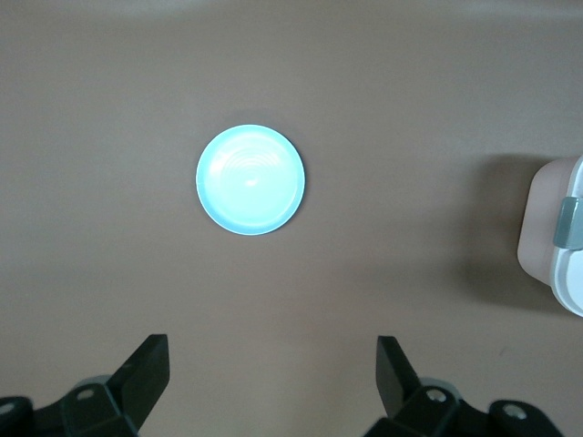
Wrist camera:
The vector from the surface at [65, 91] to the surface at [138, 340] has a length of 47.1 centimetres.
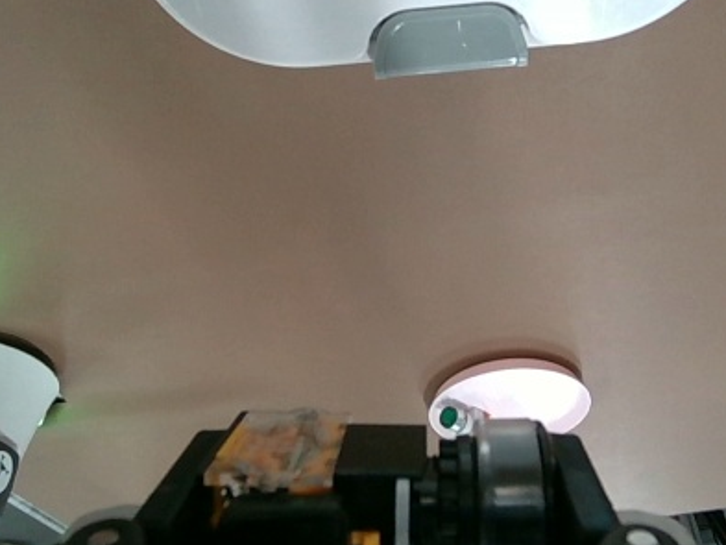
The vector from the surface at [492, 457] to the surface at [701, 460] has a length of 96.2 centimetres.
